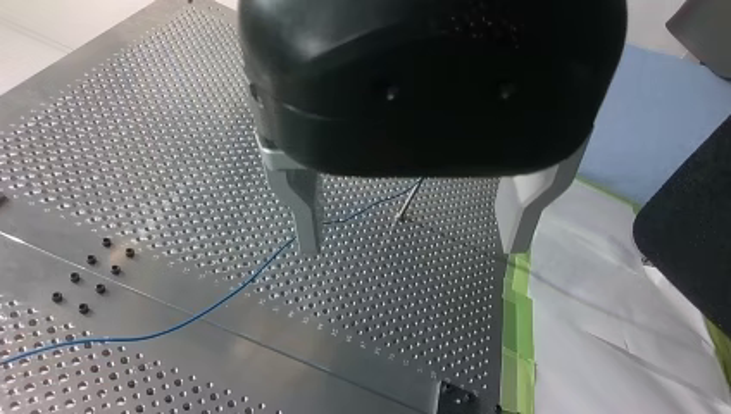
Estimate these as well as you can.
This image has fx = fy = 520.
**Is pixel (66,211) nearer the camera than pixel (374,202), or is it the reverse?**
pixel (66,211)

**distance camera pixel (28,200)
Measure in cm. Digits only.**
63.4

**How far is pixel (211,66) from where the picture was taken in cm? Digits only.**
95.8

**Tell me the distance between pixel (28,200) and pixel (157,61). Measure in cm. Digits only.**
37.9

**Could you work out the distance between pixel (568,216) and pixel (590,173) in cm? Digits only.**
28.4

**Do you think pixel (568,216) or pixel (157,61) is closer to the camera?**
pixel (157,61)

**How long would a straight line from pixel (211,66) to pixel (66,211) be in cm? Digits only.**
42.2

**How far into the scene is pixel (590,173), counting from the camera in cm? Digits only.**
127.9

